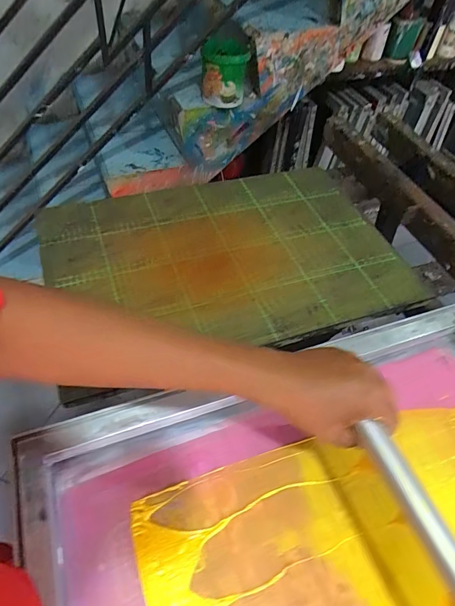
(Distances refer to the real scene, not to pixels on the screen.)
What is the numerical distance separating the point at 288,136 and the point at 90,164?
2.582ft

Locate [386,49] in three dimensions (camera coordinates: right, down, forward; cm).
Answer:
(66.2, -105.5, 166.8)

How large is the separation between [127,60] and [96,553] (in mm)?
1315

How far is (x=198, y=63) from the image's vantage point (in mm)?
1435

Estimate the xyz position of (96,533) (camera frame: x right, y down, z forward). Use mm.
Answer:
(-136, 239, 415)

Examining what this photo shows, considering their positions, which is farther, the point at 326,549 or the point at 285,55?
the point at 285,55

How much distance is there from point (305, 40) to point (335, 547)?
4.642 ft

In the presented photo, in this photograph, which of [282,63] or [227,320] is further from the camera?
[282,63]

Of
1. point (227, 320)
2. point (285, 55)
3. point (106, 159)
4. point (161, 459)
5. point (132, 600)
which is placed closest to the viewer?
point (132, 600)

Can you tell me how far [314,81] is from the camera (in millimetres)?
1392

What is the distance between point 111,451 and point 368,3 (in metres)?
1.484

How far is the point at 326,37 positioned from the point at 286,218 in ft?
3.025

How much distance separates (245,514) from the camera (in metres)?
0.440

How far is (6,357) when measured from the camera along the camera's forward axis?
0.303 metres

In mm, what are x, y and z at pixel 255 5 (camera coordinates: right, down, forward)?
(89, -964, 1295)

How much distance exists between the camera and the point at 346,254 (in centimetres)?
71.2

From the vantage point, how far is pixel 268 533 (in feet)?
1.411

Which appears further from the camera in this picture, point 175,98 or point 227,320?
point 175,98

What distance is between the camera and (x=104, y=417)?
472 millimetres

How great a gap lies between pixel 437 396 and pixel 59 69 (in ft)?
5.954

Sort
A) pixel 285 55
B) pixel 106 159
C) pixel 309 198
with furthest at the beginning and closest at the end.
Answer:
pixel 106 159
pixel 285 55
pixel 309 198

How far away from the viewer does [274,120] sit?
1.453 m

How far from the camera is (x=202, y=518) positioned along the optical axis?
43.3cm
